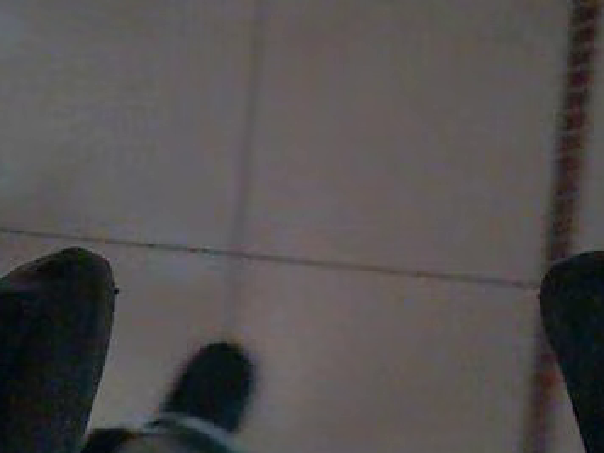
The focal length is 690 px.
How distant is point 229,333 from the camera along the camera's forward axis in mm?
641

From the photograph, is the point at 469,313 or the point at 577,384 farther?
the point at 469,313

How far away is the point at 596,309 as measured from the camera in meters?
0.09

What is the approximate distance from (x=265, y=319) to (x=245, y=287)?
36mm

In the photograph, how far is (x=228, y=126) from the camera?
63.8 cm

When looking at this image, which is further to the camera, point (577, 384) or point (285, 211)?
point (285, 211)

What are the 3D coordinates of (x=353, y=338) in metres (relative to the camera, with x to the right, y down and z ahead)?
(0.048, 0.106, 0.650)

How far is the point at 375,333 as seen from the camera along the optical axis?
0.65 m

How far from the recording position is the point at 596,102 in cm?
67.0

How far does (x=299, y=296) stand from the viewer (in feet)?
2.12

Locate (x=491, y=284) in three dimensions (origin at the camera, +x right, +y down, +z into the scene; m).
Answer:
(0.181, 0.055, 0.665)

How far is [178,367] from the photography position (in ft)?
2.09

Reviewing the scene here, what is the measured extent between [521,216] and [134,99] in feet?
1.26

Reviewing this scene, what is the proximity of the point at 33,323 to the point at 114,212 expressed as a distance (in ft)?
1.90

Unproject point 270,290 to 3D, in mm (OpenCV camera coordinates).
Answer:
(-31, 61, 643)

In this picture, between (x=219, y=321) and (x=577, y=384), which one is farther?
(x=219, y=321)

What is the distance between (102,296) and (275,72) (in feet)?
1.86

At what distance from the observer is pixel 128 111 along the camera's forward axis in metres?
0.63

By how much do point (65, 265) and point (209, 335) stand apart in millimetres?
560

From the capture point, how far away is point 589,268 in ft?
0.31

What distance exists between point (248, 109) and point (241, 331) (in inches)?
8.23
